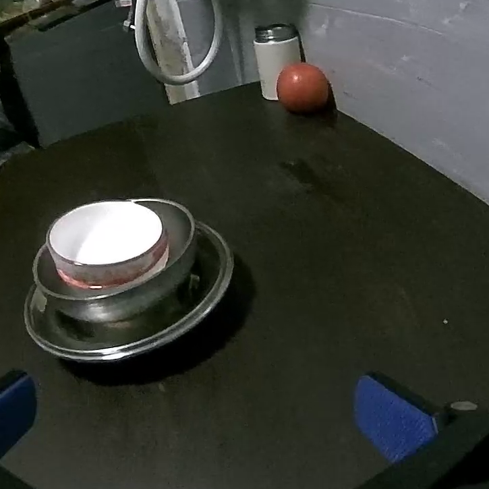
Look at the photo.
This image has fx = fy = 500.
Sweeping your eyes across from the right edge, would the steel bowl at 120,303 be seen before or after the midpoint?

after

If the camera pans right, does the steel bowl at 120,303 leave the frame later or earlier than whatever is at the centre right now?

earlier

